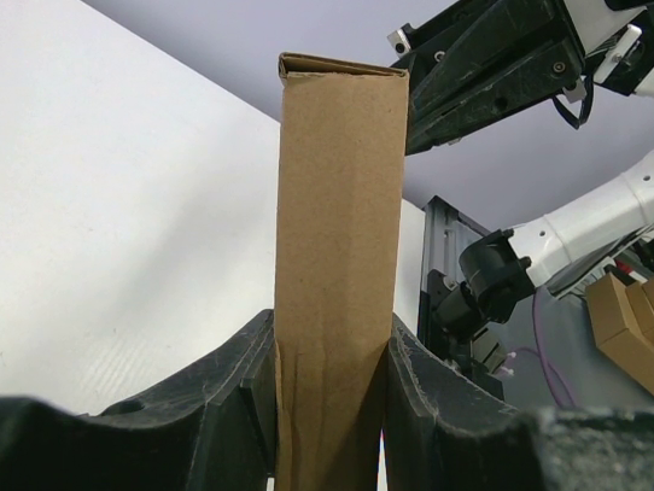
depth excess of point [223, 162] over the box at [337, 212]: 53 cm
distance from camera to point [546, 416]: 3 cm
depth reading for point [94, 280]: 43 cm
depth margin point [191, 247] over point [431, 361]: 42 cm
range point [223, 162] to point [506, 196]: 49 cm
depth reading for point [506, 196]: 83 cm
